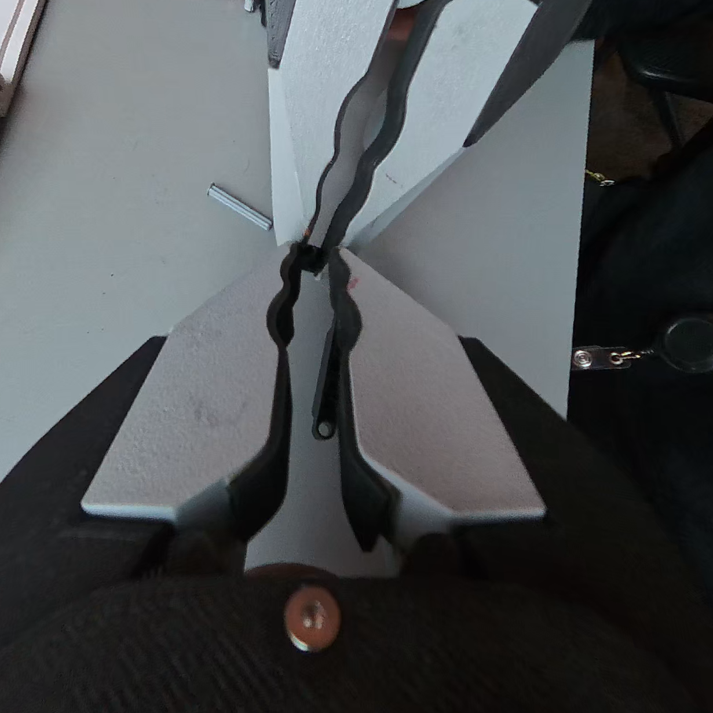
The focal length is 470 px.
Query: Give an estimate of the distance between pixel (80, 127) and pixel (645, 79).
Options: 0.376 m | 0.222 m
Result: 0.376 m
Query: Is pixel (556, 159) out past 0.47 m from the camera?
Options: No | Yes
Result: No
Query: How far is pixel (53, 434) from me, looking through this camera?
Options: 0.157 m | 0.073 m | 0.034 m | 0.336 m
Result: 0.073 m
Query: Can you estimate how far pixel (509, 648) is from pixel (622, 73)?
Options: 1.113 m | 1.736 m
Result: 1.736 m
Query: what depth is pixel (645, 79) at
Options: 0.331 m | 0.165 m | 0.041 m | 0.082 m
Result: 0.331 m
Query: Between pixel (622, 73) and pixel (26, 464), what's closest to the camera?
Options: pixel (26, 464) | pixel (622, 73)
Result: pixel (26, 464)
Query: How long would a straight line from pixel (556, 159) to pixel (53, 434) be?
Options: 0.857 m | 0.154 m | 0.484 m | 0.273 m
Result: 0.273 m
